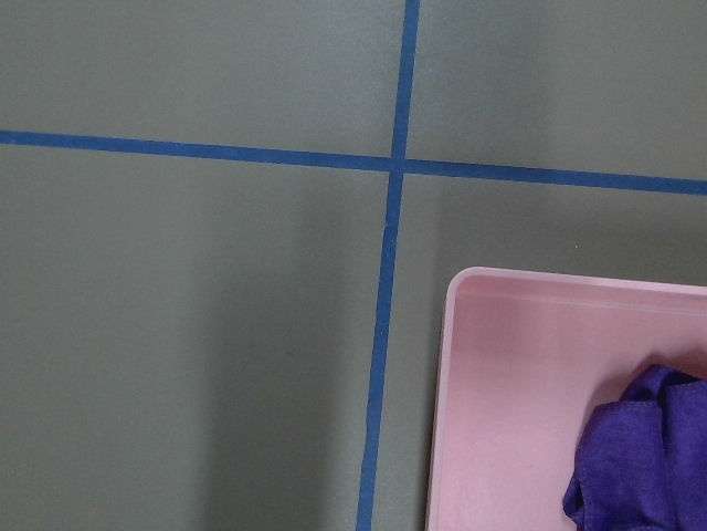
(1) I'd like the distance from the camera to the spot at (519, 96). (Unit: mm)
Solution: It's roughly 359 mm from the lens.
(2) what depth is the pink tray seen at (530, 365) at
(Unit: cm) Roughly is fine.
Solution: I'd say 34 cm.
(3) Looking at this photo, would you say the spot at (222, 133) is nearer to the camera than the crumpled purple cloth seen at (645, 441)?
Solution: No.
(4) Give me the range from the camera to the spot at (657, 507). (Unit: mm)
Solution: 311 mm from the camera.
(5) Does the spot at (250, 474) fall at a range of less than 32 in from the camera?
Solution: Yes.
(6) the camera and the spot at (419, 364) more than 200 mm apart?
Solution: Yes.
